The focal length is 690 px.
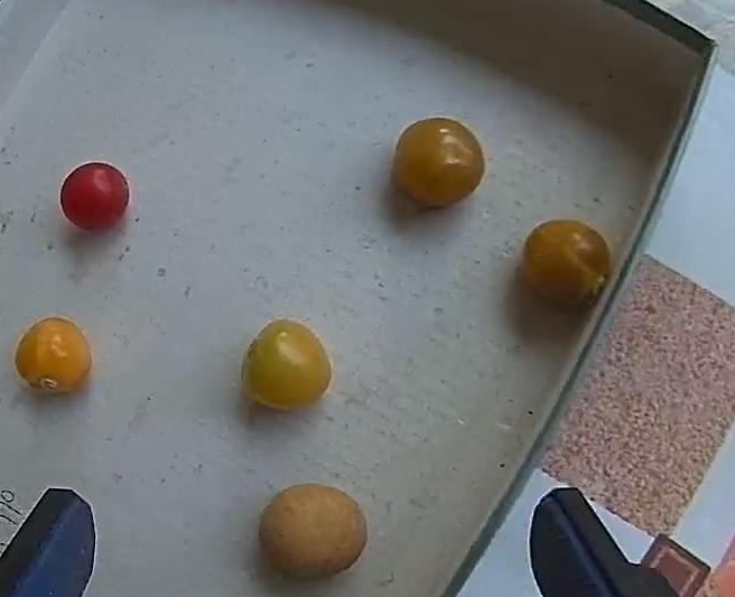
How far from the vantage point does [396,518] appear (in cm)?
17.1

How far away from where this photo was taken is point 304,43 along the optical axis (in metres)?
0.196

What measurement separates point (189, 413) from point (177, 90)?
0.325ft

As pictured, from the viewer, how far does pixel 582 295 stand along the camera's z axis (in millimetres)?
158

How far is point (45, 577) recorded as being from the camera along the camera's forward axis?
0.281 ft

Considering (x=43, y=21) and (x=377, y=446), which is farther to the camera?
(x=43, y=21)

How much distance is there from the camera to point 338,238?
0.605 ft

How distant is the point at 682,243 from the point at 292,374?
109 millimetres

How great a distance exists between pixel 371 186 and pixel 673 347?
3.62 inches

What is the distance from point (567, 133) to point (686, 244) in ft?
0.145

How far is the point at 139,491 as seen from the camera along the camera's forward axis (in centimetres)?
18.2

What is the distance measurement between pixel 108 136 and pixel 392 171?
92 mm

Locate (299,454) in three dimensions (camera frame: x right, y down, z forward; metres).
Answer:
(-0.017, 0.041, 0.177)

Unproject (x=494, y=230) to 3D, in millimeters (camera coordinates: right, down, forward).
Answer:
(33, -18, 178)

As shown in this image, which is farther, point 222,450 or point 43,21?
point 43,21

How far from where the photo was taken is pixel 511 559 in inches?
6.63

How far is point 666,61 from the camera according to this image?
0.523 ft

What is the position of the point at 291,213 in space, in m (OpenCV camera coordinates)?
(-0.021, -0.023, 0.188)

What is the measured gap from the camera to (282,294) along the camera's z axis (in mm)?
184

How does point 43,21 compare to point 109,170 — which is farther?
point 43,21

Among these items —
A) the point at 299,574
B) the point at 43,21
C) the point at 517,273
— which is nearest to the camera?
the point at 299,574

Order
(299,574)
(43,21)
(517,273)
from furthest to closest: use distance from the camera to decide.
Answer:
1. (43,21)
2. (517,273)
3. (299,574)

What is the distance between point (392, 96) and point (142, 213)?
8.0 cm
